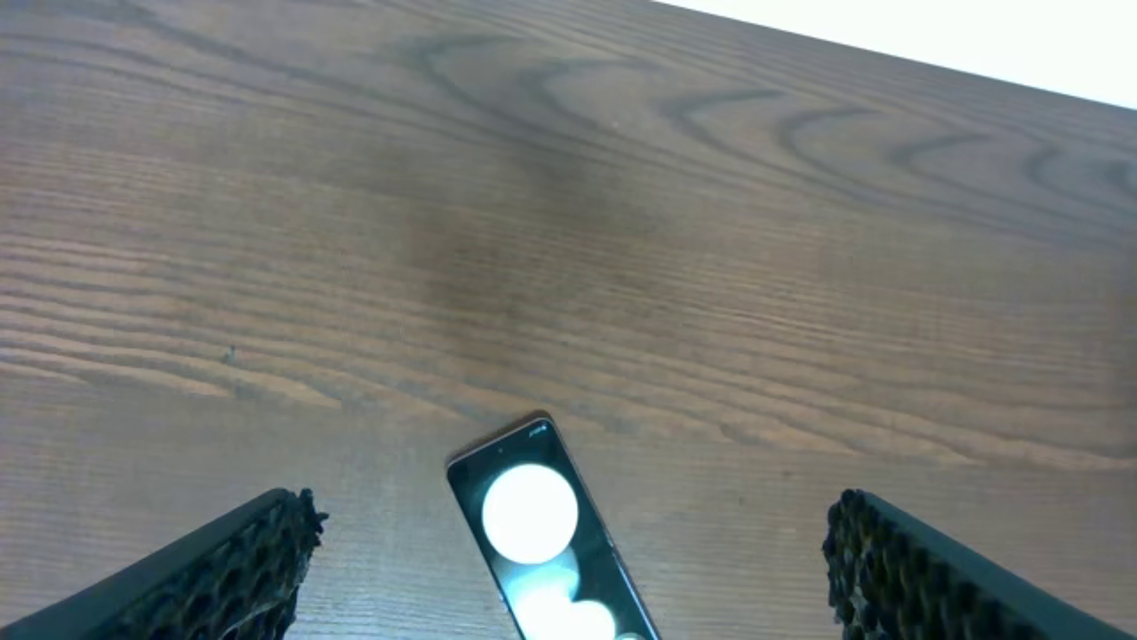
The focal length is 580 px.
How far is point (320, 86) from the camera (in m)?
0.394
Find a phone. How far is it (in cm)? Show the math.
Position in the image: (555, 562)
Opposite edges: (495, 575), (602, 522)
Size in pixels = √((602 - 495)² + (575 - 522)²) = 119 px
Physical size ≈ 6.9 cm
Distance = focal length · physical size / size in pixels = 580 · 6.9 / 119 = 33.6 cm
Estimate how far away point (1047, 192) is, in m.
0.503
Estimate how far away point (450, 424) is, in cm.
35.0
